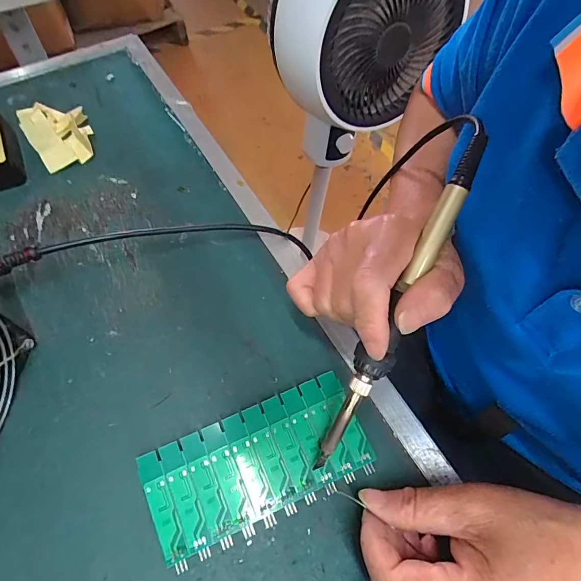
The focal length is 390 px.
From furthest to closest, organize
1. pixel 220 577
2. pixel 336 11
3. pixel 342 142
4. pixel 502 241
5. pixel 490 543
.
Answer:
pixel 342 142
pixel 336 11
pixel 502 241
pixel 220 577
pixel 490 543

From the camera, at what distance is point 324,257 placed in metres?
0.25

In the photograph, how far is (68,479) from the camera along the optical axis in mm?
238

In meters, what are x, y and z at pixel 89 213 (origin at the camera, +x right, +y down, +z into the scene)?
(-0.174, -0.066, 0.335)

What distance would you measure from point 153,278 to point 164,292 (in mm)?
17

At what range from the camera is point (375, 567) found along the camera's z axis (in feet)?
0.62

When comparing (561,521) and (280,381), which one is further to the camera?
(280,381)

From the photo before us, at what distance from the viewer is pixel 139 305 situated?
300mm

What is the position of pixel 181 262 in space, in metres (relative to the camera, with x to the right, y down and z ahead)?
(-0.090, -0.023, 0.322)

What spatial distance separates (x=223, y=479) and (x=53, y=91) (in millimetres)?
415

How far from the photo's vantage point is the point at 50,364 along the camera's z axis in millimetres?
272

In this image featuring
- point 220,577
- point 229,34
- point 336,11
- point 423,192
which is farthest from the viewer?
point 229,34

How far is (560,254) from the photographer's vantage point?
23.5cm

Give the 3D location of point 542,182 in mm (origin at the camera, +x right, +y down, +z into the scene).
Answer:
(146, -63, 234)

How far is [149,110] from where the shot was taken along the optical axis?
396 mm

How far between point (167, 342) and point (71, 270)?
0.333 feet

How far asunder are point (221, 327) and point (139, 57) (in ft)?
1.08

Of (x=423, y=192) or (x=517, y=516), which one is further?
(x=423, y=192)

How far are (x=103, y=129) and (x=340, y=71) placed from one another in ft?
0.99

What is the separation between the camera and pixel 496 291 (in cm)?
27.3

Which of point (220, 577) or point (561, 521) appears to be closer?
point (561, 521)

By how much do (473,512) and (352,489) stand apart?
0.248ft

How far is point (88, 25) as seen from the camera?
1520 millimetres
